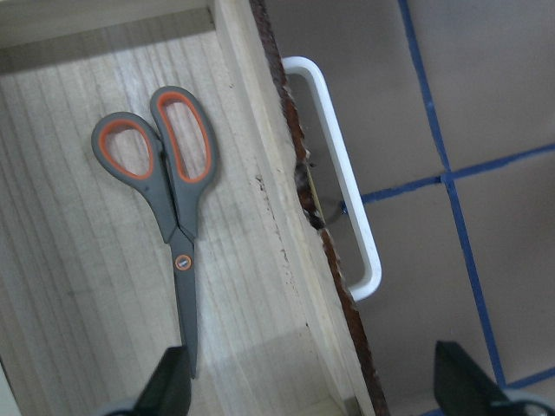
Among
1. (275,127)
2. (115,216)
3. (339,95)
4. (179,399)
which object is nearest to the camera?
(179,399)

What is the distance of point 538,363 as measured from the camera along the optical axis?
0.431 m

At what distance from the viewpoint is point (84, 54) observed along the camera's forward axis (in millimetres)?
267

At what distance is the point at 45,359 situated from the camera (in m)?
0.263

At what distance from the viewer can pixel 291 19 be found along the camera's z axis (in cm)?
39.2

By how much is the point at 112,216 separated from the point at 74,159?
1.79 inches

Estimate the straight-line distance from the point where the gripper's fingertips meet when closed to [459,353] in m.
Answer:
0.056

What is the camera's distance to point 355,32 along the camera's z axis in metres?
0.400

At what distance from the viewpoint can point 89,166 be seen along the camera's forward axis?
26.9 cm

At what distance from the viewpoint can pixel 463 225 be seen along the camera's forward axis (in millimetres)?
418

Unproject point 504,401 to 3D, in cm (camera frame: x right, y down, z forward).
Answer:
(6.2, 5.5, 11.1)

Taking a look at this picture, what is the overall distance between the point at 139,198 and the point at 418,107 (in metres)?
0.288

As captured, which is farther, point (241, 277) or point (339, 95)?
point (339, 95)

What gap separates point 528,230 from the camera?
0.425m

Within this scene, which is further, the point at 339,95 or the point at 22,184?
the point at 339,95

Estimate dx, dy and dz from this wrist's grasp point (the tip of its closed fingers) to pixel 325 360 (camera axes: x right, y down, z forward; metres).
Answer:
(0.019, 0.048, 0.120)

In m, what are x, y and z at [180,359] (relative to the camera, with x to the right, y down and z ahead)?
(-0.034, 0.051, 0.133)

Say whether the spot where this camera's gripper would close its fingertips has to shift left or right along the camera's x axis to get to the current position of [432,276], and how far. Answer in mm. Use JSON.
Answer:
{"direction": "right", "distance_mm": 144}

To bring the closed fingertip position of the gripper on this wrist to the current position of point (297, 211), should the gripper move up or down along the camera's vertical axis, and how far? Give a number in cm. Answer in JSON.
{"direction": "up", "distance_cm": 5.6}

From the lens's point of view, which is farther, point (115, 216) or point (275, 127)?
point (115, 216)

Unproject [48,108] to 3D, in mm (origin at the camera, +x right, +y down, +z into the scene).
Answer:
(-155, -64, 264)

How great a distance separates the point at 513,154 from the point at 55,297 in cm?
43.9

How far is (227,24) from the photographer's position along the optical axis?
0.833 ft

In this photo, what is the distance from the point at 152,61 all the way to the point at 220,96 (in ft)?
0.169

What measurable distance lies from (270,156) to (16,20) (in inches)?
6.77

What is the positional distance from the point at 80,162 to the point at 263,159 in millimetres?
123

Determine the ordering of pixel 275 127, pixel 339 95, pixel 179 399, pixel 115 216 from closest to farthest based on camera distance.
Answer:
pixel 179 399, pixel 275 127, pixel 115 216, pixel 339 95
